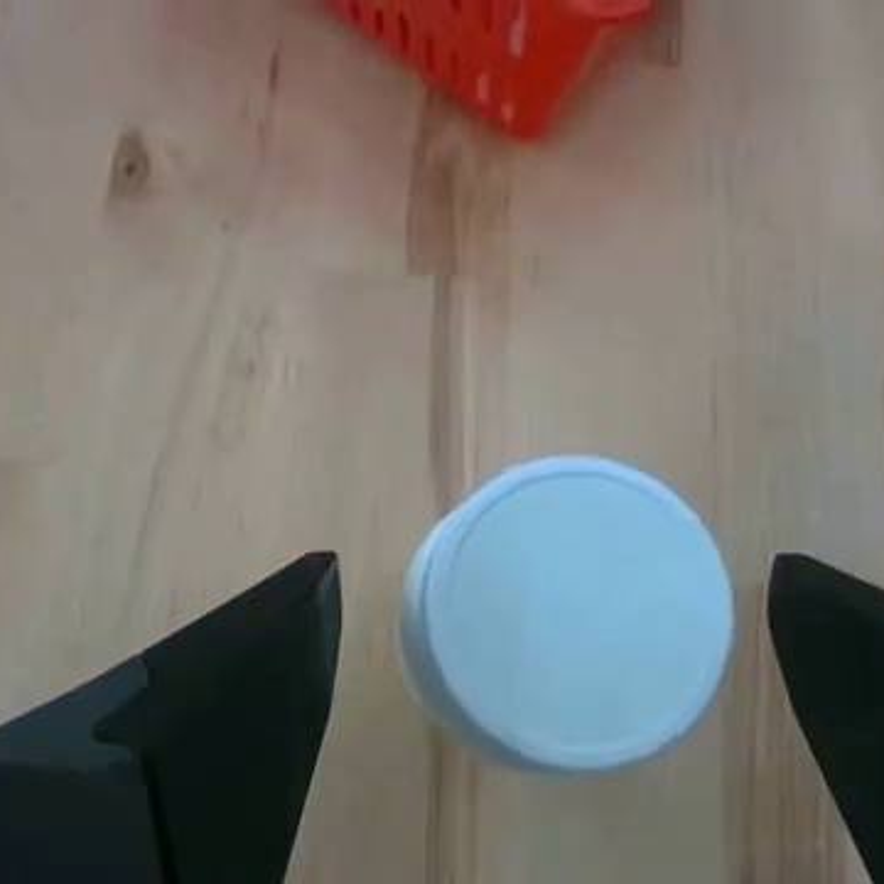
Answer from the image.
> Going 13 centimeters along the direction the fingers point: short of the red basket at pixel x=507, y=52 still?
nope
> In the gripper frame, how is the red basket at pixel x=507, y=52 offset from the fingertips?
left by 0.7 centimeters; up by 7.5 centimeters; forward by 7.6 centimeters
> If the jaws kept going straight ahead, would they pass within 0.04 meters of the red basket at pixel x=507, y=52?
nope
